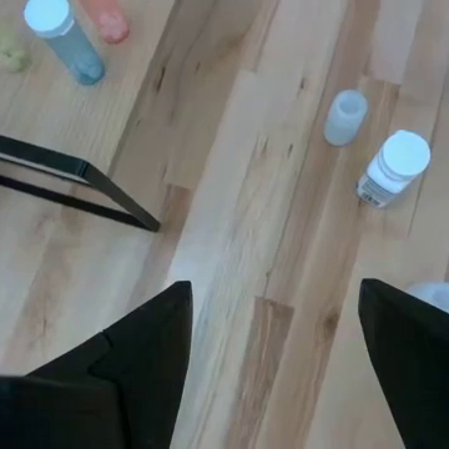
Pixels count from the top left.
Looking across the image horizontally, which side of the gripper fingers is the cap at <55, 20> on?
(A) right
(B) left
B
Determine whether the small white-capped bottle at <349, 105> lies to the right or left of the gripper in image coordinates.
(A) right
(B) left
A
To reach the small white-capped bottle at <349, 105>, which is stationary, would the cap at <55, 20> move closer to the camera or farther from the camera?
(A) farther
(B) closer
A
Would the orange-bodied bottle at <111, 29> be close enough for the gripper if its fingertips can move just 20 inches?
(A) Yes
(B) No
A
